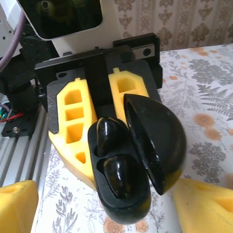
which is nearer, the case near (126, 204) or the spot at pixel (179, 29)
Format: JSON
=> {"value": "case near (126, 204)"}
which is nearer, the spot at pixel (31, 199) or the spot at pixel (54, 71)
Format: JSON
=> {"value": "spot at pixel (31, 199)"}
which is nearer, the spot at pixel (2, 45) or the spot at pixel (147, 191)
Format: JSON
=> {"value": "spot at pixel (147, 191)"}
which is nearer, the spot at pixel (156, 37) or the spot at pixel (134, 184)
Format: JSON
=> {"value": "spot at pixel (134, 184)"}
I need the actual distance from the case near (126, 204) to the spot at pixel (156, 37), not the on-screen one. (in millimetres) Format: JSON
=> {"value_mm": 123}
